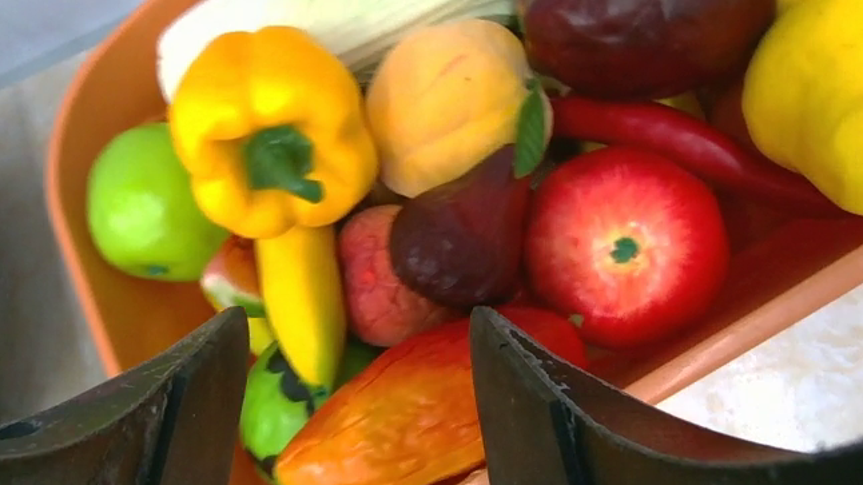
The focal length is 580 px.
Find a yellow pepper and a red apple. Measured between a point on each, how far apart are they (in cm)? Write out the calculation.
Yellow pepper: at (273, 144), depth ≈ 20.7 cm
Red apple: at (627, 239), depth ≈ 19.3 cm
Gap in the image plane ≈ 12.5 cm
Depth gap = 20.7 - 19.3 = 1.4 cm
Distance = sqrt(gap in the image plane^2 + depth gap^2) = sqrt(12.5^2 + 1.4^2) = 12.6 cm
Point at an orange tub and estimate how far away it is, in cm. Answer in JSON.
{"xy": [816, 271], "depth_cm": 16.4}
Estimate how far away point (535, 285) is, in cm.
21.0
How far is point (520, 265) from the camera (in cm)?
20.9
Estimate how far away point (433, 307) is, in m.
0.229
